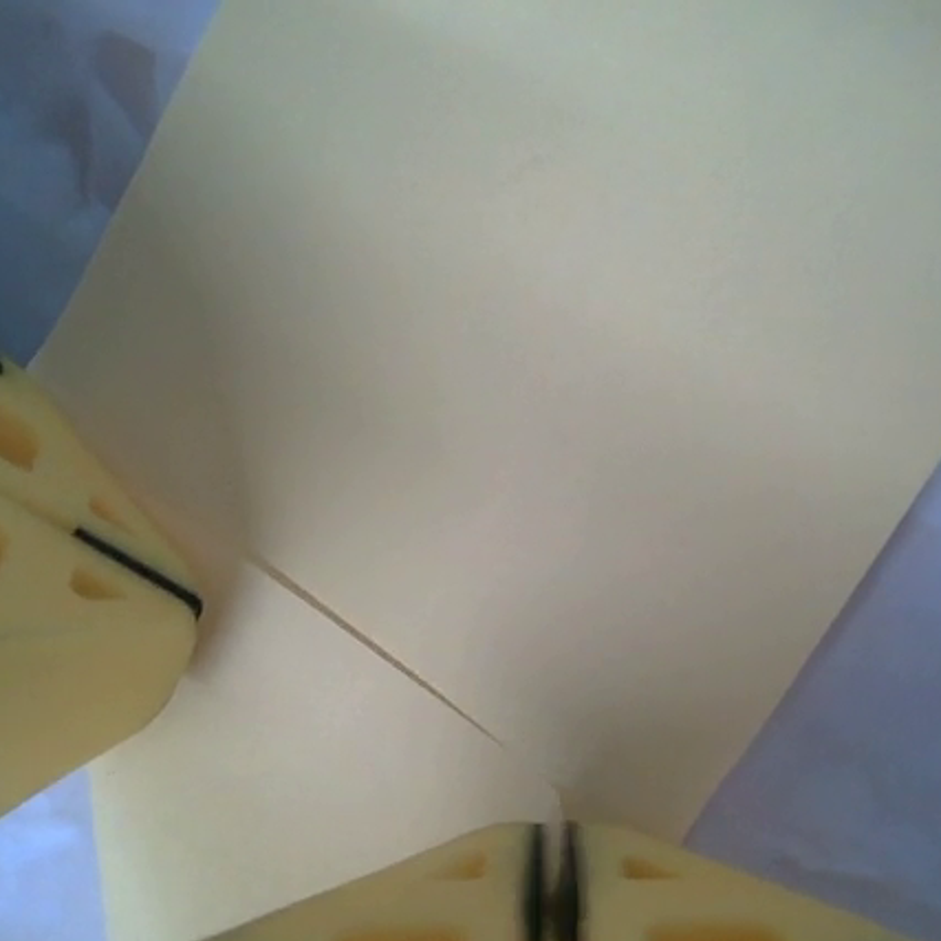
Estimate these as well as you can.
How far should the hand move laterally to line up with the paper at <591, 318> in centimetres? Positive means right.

0.4

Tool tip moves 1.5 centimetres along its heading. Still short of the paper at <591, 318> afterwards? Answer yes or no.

Yes.

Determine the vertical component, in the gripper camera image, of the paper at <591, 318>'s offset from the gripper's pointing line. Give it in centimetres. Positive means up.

5.3

